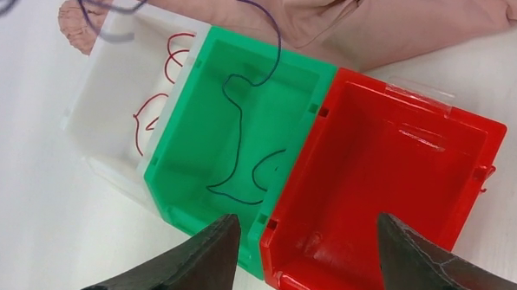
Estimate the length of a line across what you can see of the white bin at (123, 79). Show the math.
Physical size: about 17.6 cm
Edge pixels: (105, 178), (156, 8)
Size in the image = sqrt((156 - 105)^2 + (178 - 8)^2) = 177 px
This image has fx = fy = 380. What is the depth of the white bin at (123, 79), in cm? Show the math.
Depth = focal length * physical size / size in the image = 380 * 17.6 / 177 = 37.8 cm
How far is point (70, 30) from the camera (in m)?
0.41
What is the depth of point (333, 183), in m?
0.33
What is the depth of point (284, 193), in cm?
27.1
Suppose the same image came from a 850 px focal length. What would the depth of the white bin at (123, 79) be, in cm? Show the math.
Depth = focal length * physical size / size in the image = 850 * 17.6 / 177 = 84.5 cm
